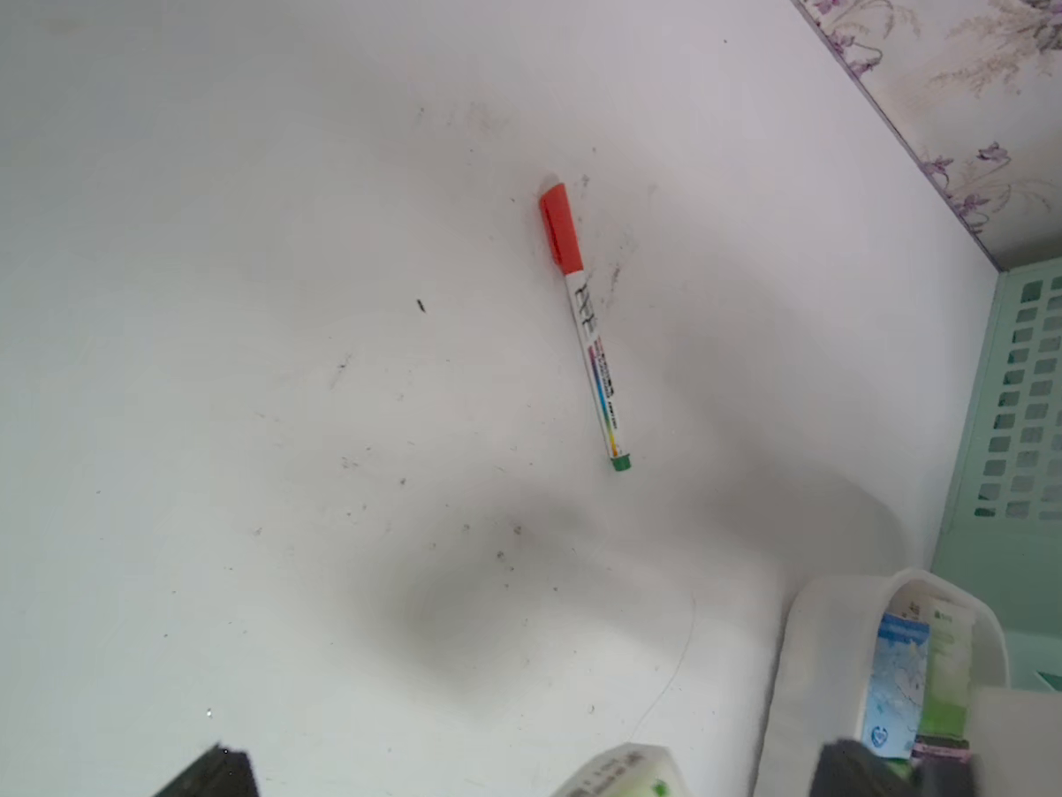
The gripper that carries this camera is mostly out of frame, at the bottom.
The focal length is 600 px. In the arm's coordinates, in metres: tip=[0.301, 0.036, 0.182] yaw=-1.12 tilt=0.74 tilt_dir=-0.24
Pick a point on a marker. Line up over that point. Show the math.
Marker: at (557, 212)
Spot straight below the gripper: (324, 597)
Offset right in the image ~ 0.107 m
Offset up in the image ~ 0.173 m
Image right, in the arm's axes = (cos(yaw), sin(yaw)) = (cos(-1.12), sin(-1.12)) = (0.436, -0.900)
Image up, in the arm's axes = (-sin(yaw), cos(yaw)) = (0.900, 0.436)
Move = offset right * image right + offset up * image up = 0.107 * (0.436, -0.900) + 0.173 * (0.900, 0.436) = (0.202, -0.021) m
Goal = tip + move = (0.301, 0.036) + (0.202, -0.021) = (0.503, 0.015) m
Distance to move = sqrt(0.202**2 + (-0.021)**2) = 0.203 m
Lined up before moving (within 0.02 m)? 0.203 >= 0.02, so no
